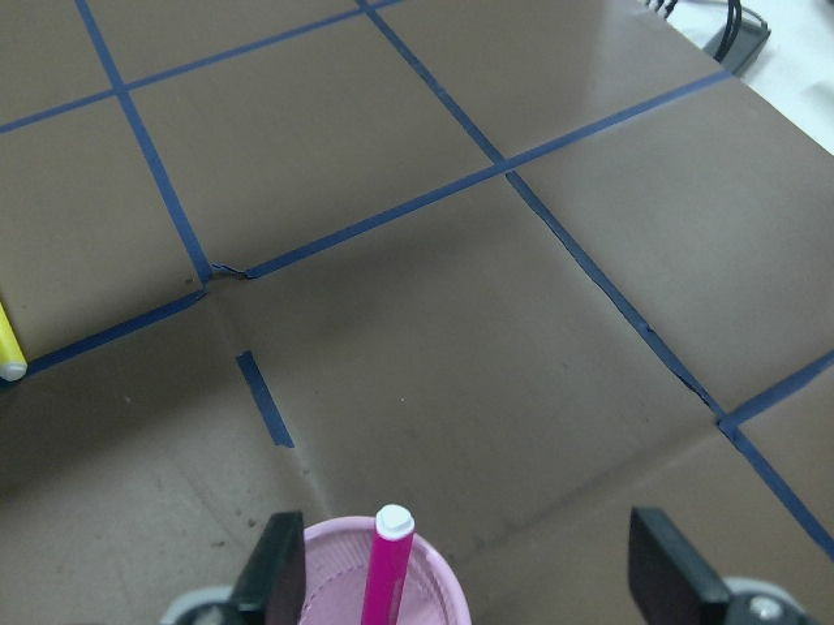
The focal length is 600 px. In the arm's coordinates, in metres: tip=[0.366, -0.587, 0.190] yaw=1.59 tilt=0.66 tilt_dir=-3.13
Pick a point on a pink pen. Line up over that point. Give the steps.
Pink pen: pixel (395, 524)
Going straight down, the gripper lands at: (452, 585)
Offset right in the image ≈ -0.022 m
Offset up in the image ≈ 0.018 m
Image right, in the arm's axes = (cos(yaw), sin(yaw)) = (cos(1.59), sin(1.59)) = (-0.019, 1.000)
Image up, in the arm's axes = (-sin(yaw), cos(yaw)) = (-1.000, -0.019)
Move = offset right × image right + offset up × image up = -0.022 × (-0.019, 1.000) + 0.018 × (-1.000, -0.019) = (-0.018, -0.022) m
Goal = tip + move = (0.366, -0.587) + (-0.018, -0.022) = (0.348, -0.609) m
Length of the move = √((-0.018)² + (-0.022)²) = 0.028 m
Already lined up (within 0.02 m)? 0.028 ≥ 0.02, so no
